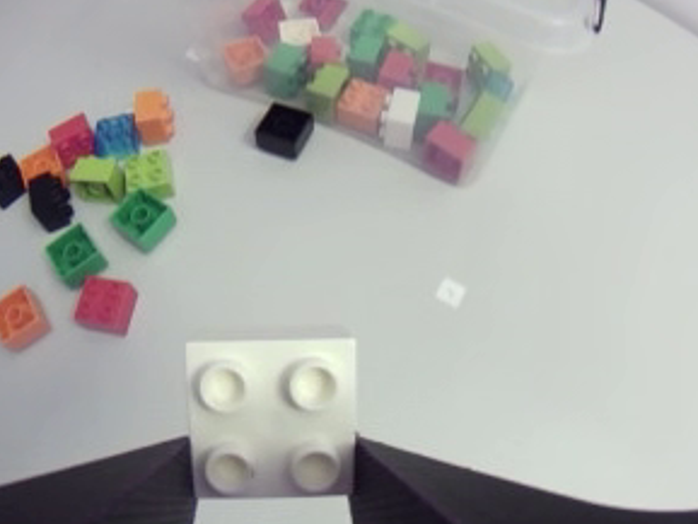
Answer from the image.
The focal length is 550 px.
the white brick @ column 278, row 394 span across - 30 mm
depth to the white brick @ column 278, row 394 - 96 mm
